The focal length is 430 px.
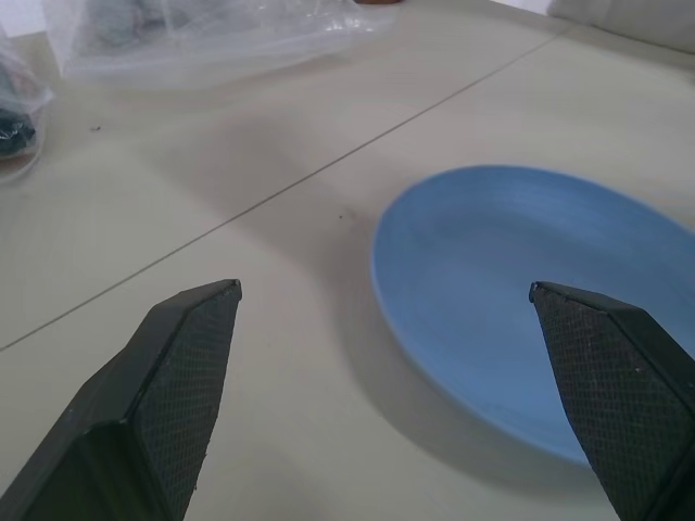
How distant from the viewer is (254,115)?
1.190ft

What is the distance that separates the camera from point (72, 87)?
0.369 metres

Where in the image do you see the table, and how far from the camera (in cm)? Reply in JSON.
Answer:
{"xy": [164, 207], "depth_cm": 27.1}

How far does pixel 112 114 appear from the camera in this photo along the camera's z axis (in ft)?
1.152

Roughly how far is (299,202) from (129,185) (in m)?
0.116

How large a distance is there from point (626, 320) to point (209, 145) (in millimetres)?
313

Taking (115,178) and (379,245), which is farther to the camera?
(115,178)

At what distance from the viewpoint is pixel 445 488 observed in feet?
0.505

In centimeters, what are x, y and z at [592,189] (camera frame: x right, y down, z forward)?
(15.4, -4.6, 26.8)

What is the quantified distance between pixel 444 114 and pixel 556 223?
0.562ft

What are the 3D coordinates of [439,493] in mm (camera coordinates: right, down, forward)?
(33, 84, 153)

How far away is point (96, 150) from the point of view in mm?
316

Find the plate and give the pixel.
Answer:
[521,282]

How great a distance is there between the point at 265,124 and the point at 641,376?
336 millimetres

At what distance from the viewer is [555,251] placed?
0.250m

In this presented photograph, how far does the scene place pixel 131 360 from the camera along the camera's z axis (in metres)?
0.064

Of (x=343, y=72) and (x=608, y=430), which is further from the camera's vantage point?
(x=343, y=72)

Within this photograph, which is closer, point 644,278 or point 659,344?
point 659,344

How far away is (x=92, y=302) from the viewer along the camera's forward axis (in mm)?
213
